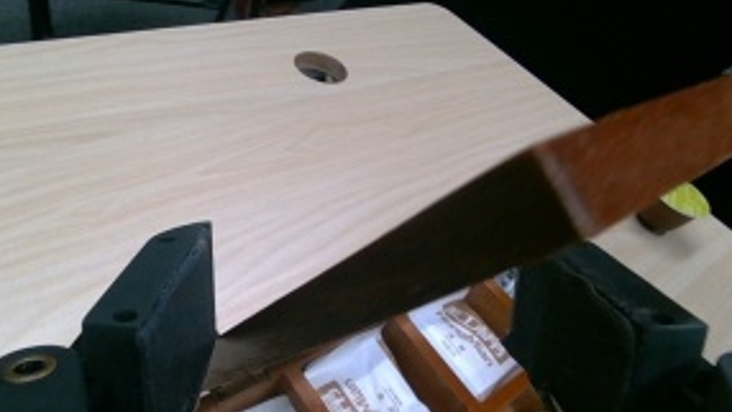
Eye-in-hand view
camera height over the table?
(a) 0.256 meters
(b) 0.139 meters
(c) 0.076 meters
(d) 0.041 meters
a
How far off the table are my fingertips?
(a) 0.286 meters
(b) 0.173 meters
b
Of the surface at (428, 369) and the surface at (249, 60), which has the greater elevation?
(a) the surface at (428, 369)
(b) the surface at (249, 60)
a
